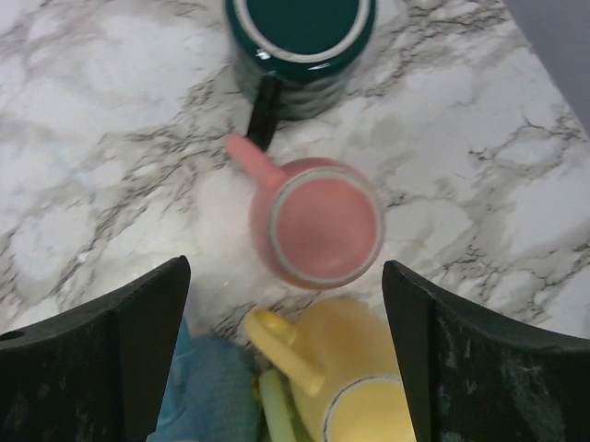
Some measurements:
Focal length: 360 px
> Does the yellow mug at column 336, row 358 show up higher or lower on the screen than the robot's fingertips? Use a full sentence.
In the shot, the yellow mug at column 336, row 358 appears lower than the robot's fingertips.
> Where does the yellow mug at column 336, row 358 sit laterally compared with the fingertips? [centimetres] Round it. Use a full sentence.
The side offset from the fingertips to the yellow mug at column 336, row 358 works out to 3 cm to the right.
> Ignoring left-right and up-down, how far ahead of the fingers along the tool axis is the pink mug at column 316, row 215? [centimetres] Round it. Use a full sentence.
The forward offset of the pink mug at column 316, row 215 from the gripper's fingertips along the tool axis is 3 cm.
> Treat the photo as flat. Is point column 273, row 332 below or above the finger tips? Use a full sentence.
Point column 273, row 332 appears below the finger tips in the photo.
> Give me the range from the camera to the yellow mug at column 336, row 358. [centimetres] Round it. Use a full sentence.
The picture puts the yellow mug at column 336, row 358 at a depth of 20 cm.
